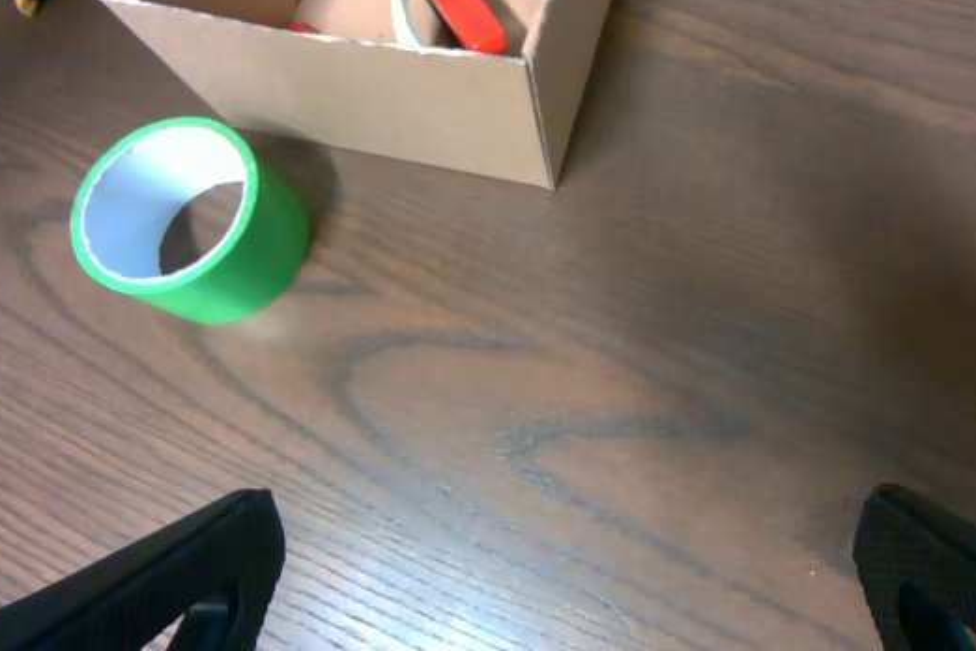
What forward distance along the tool axis separates the fingertips from the green roll at [186, 156]? (in mm) 234
What move in the plane perpendicular to the gripper's axis makes the tool tip face the green roll at [186, 156] head-on? (in mm) Use signs: + is right and down. [-192, -17]
